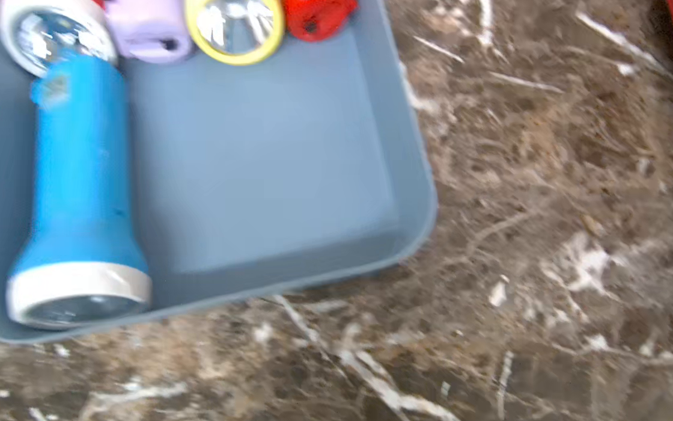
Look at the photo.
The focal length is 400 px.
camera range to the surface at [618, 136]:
21.9 centimeters.
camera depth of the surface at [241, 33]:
21.2 centimeters.
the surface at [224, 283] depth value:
19.3 centimeters.
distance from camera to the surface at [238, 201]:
20.7 centimeters.
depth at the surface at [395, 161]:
20.0 centimeters.
